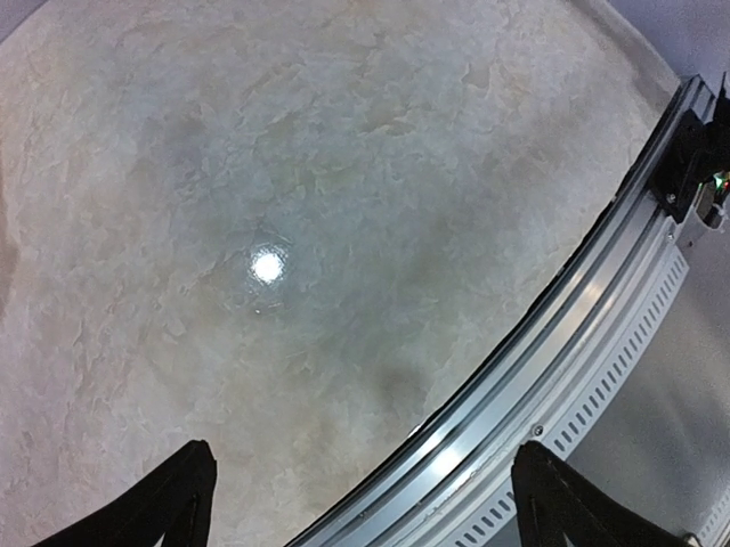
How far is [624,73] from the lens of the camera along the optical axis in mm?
390

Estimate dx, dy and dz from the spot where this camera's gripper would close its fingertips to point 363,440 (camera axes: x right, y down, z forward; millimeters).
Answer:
(1, 90, 206)

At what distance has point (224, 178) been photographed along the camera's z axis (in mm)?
318

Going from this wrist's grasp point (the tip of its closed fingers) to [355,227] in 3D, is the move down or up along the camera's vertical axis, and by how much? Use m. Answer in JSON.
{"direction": "up", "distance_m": 0.086}

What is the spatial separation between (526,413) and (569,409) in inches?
1.96

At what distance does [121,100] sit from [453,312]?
382 mm

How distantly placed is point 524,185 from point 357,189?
0.160 m

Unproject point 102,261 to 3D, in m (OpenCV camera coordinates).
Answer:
(-0.234, -0.005, 0.296)

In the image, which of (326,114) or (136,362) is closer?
(136,362)

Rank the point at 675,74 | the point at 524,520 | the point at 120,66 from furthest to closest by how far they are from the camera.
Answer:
the point at 675,74 > the point at 120,66 > the point at 524,520

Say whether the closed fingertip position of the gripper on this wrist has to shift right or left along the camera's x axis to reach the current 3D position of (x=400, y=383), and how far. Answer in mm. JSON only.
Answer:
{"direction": "right", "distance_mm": 31}

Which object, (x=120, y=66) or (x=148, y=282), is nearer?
(x=148, y=282)

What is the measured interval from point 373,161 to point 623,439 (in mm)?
383

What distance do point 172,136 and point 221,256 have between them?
0.128m

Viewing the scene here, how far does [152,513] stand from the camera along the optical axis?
6.0 cm

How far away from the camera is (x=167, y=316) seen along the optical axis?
0.297 m

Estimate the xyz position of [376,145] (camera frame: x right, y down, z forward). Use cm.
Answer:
(1.3, -10.9, 33.5)

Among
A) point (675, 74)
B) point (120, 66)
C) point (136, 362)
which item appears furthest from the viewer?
point (675, 74)

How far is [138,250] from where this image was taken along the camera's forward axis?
30.1 cm

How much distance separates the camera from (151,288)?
0.298m

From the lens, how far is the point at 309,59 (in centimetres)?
34.2

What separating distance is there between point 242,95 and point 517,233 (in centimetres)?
28.7

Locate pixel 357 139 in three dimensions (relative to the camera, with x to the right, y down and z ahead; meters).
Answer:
(-0.004, -0.114, 0.334)

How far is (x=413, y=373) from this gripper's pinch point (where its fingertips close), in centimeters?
22.5

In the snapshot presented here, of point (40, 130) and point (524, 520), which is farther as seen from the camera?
point (40, 130)

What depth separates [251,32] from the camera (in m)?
0.341

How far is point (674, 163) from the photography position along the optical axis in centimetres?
36.3
